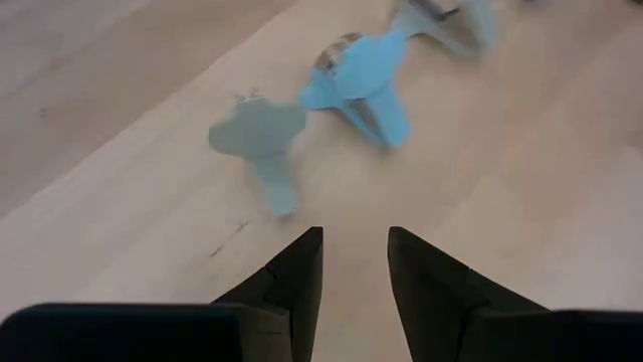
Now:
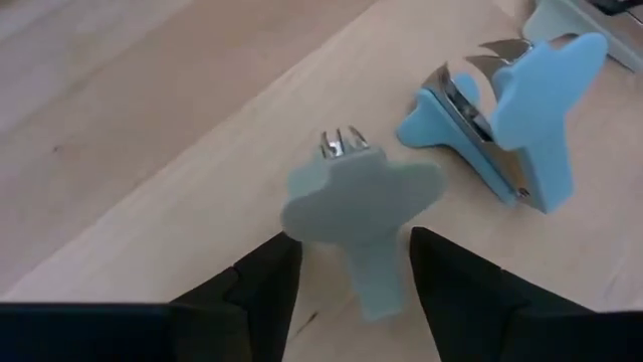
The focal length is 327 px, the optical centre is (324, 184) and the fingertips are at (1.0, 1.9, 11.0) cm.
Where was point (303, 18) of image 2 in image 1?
[233, 17]
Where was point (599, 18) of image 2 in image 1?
[436, 23]
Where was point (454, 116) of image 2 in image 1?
[332, 85]
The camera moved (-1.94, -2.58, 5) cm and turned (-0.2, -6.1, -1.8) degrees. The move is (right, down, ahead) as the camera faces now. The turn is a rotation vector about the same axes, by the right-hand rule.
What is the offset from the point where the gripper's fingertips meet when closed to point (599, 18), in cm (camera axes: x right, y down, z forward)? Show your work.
Same point in image 1: (436, 23)
Lens distortion: small
With the camera's turn undone = (436, 23) rotated by (0.2, 6.1, 1.8) degrees = (482, 19)
Disparity in x = 482 − 599 = -117 px
Pixels from centre = 482 − 324 = 158 px
Depth = (focal length × move right − pixels from centre × move ahead) / disparity = (327 × (-1.94) − 158 × 5) / (-117) = (-634.38 − 790) / (-117) = -1424.38 / (-117) = 12.2 cm
Right of the camera = (x − centre x) × depth / focal length = (599 − 324) × 12.2 / 327 = 10.3 cm
Down from the camera = (y − centre y) × depth / focal length = (18 − 184) × 12.2 / 327 = -6.2 cm
From the fingertips = (right, down, depth) − fingertips = (10.3, -6.2, 12.2) − (1.0, 1.9, 11.0) = (9.3, -8.1, 1.2) cm
Between the fingers? no
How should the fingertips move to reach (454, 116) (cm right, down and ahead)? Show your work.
Same point in image 1: (332, 85)
Lens distortion: small
With the camera's turn undone = (332, 85) rotated by (0.2, 6.1, 1.8) degrees = (370, 84)
Disparity in x = 370 − 454 = -84 px
Pixels from centre = 370 − 324 = 46 px
Depth = (focal length × move right − pixels from centre × move ahead) / disparity = (327 × (-1.94) − 46 × 5) / (-84) = (-634.38 − 230) / (-84) = -864.38 / (-84) = 10.3 cm
Right of the camera = (x − centre x) × depth / focal length = (454 − 324) × 10.3 / 327 = 4.1 cm
Down from the camera = (y − centre y) × depth / focal length = (116 − 184) × 10.3 / 327 = -2.1 cm
From the fingertips = (right, down, depth) − fingertips = (4.1, -2.1, 10.3) − (1.0, 1.9, 11.0) = (3.1, -4.0, -0.7) cm
Between the fingers? no
